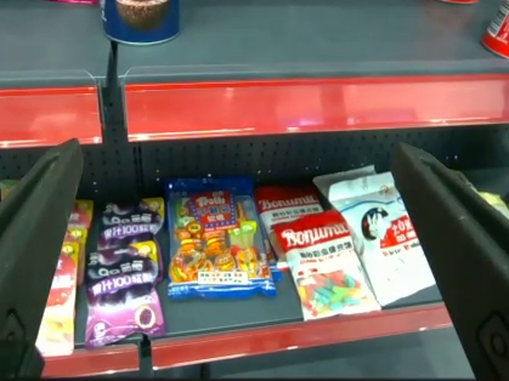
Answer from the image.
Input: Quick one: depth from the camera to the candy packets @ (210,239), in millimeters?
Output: 646 millimeters
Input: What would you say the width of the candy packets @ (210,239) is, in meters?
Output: 0.159 meters
